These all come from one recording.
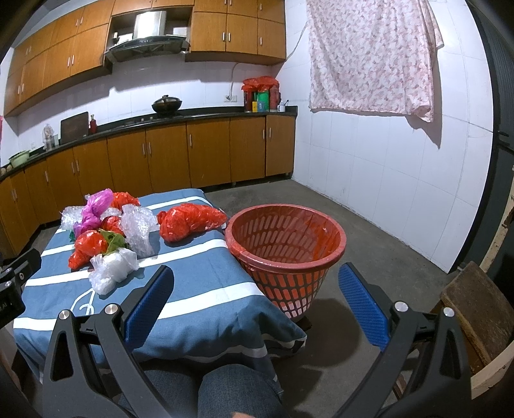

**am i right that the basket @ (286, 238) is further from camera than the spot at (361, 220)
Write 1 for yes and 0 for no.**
0

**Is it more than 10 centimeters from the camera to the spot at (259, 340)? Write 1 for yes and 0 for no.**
1

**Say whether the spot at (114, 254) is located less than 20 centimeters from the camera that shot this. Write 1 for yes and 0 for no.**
0

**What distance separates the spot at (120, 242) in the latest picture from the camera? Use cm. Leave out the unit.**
30.1

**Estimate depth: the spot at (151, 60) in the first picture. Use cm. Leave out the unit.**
150.1

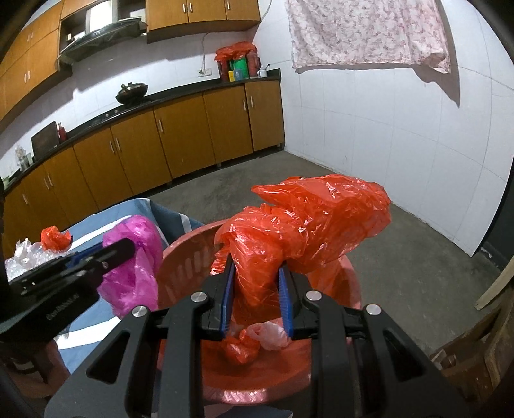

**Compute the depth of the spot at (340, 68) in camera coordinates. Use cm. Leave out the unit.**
98.0

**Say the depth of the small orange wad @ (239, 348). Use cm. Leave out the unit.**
21.3

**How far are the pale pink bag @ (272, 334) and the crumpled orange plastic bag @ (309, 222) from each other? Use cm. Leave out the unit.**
19.6

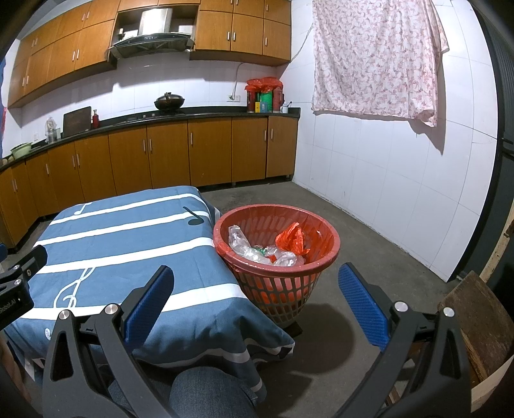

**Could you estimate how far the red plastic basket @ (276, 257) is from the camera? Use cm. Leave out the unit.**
47.0

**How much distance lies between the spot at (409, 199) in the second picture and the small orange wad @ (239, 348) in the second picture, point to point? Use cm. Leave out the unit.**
123.1

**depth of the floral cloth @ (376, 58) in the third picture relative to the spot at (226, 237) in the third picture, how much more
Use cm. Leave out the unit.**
48.6

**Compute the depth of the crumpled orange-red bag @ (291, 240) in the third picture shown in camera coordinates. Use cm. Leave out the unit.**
47.6

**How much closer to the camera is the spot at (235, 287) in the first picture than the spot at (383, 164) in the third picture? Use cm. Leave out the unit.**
89.8

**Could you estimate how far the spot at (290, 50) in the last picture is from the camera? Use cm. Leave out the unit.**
175.6

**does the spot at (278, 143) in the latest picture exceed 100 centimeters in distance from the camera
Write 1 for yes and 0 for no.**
1

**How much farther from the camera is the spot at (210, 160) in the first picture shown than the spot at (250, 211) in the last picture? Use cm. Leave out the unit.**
127.1

